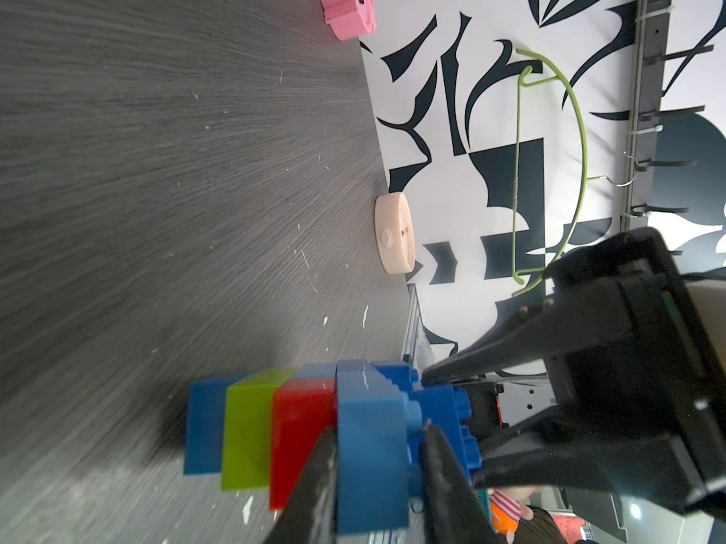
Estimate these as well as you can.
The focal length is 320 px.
Question: Is the point at x=649, y=494 farther from the camera than the point at x=464, y=312? Answer yes or no.
Answer: No

Question: Is the point at x=104, y=183 farther from the camera than the point at x=586, y=200? Answer yes or no.
Answer: No

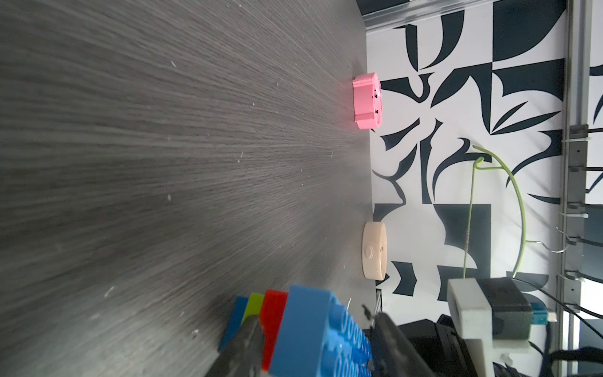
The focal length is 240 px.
Question: Is the point at x=144, y=200 farther from the camera than the point at x=436, y=181? Answer yes or no.
Answer: No

Question: Is the point at x=190, y=142 farther from the camera than the point at x=84, y=278? Answer yes or no.
Answer: Yes

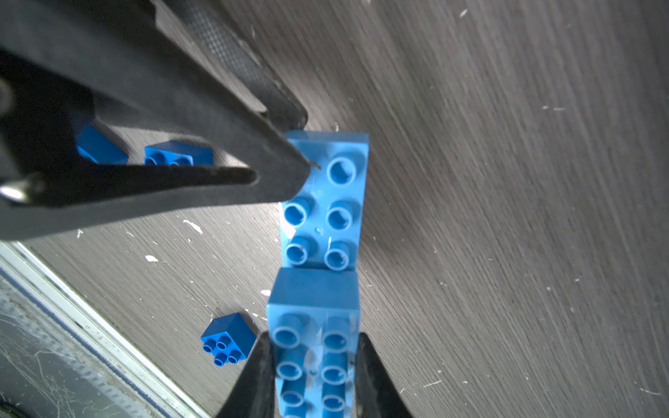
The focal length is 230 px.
Question: Is the point at x=215, y=401 farther from the camera than the point at x=522, y=57? Answer yes or no.
Answer: Yes

Question: Is the point at x=263, y=177 farther from the camera than the point at x=122, y=339? Answer yes or no.
Answer: No

